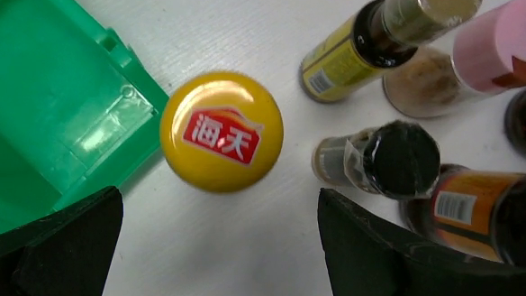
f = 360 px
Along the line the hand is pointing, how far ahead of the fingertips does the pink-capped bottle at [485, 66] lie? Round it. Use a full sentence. Measured along the approach axis, the fingertips are short of the pink-capped bottle at [485, 66] by 8 cm.
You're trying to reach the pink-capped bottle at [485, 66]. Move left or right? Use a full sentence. The pink-capped bottle at [485, 66] is positioned to the gripper's right.
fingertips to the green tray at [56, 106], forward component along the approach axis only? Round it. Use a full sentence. Along where the gripper points, the separation between its tips and the green tray at [56, 106] is 12 cm.
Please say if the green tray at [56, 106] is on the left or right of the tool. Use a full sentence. Relative to my fingers, the green tray at [56, 106] is on my left.
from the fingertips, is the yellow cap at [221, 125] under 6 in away Yes.
